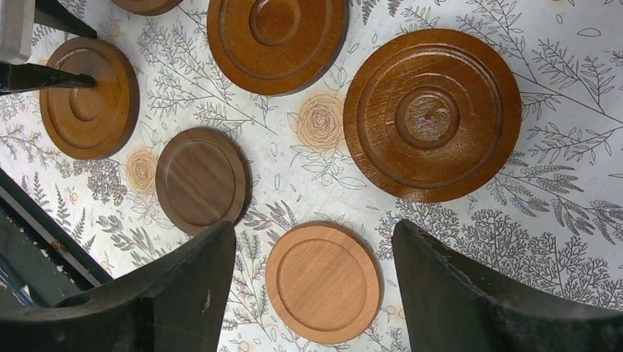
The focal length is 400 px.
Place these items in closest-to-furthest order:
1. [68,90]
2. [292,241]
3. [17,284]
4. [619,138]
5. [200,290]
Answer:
[200,290] → [619,138] → [292,241] → [68,90] → [17,284]

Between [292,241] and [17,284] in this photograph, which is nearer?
[292,241]

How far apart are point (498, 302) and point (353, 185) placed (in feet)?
0.701

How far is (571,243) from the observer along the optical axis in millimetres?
237

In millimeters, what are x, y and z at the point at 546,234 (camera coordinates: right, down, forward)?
(144, 36, 241)

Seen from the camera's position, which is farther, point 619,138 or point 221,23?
point 221,23

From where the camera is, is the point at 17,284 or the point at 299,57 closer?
the point at 299,57

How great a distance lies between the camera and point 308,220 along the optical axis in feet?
0.977

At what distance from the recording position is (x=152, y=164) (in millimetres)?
347

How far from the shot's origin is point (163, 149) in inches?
13.18

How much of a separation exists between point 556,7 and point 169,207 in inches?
12.22

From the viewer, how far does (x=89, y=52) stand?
351mm

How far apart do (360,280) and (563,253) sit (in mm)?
129

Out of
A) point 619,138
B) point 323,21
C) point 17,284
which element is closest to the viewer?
point 619,138

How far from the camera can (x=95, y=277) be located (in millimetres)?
386

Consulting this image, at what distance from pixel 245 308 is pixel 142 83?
0.210 m

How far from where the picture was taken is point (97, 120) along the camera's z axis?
35.5cm

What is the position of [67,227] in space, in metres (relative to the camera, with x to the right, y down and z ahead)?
(-0.240, 0.050, 0.391)

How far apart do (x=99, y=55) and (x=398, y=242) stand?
32.5 centimetres

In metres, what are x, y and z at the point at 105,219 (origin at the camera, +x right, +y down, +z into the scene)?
(-0.192, 0.041, 0.373)

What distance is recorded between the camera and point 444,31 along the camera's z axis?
246 mm

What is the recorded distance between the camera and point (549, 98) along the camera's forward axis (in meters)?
0.236

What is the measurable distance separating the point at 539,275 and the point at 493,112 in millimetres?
106
